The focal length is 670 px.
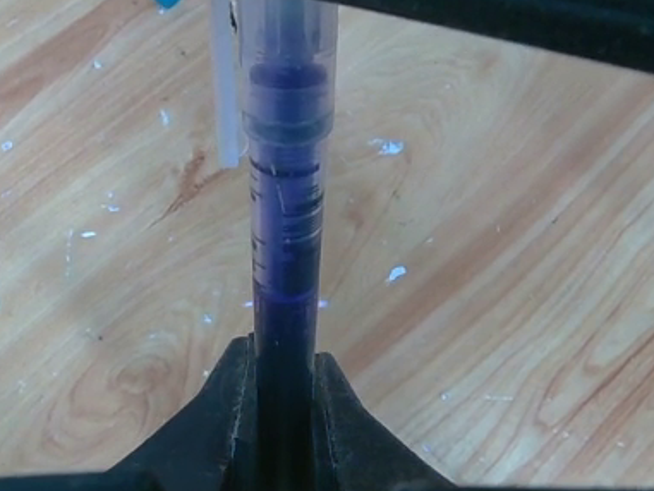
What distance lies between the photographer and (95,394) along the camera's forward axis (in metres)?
0.190

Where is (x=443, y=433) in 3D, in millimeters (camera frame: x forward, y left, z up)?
(199, -35, -56)

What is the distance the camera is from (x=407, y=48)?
238mm

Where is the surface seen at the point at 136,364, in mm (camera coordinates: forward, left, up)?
(194, 56, -35)

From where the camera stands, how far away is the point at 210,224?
0.210 metres

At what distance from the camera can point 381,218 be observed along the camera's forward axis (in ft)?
0.713

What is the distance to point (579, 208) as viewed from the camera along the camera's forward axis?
0.227 m

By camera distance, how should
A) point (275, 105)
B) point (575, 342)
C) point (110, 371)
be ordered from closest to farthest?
point (275, 105), point (110, 371), point (575, 342)

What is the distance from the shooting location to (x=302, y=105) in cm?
8.9

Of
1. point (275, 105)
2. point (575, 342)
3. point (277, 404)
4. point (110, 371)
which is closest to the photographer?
point (275, 105)

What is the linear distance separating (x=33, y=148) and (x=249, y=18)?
151 mm

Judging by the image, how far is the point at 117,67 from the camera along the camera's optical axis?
22.2 cm

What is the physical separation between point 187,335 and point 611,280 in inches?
5.37

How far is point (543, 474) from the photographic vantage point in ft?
0.653

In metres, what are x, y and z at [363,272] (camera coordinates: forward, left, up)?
(0.211, -0.011, -0.008)

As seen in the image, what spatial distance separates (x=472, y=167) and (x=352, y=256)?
0.170ft

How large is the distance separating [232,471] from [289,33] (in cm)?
5.5

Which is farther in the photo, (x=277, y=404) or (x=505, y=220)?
(x=505, y=220)

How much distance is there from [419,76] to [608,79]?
0.068m

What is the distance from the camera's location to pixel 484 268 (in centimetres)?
21.7

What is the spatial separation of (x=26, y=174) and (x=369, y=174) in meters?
0.109

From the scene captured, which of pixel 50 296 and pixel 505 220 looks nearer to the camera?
pixel 50 296

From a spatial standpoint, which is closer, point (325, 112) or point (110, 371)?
point (325, 112)
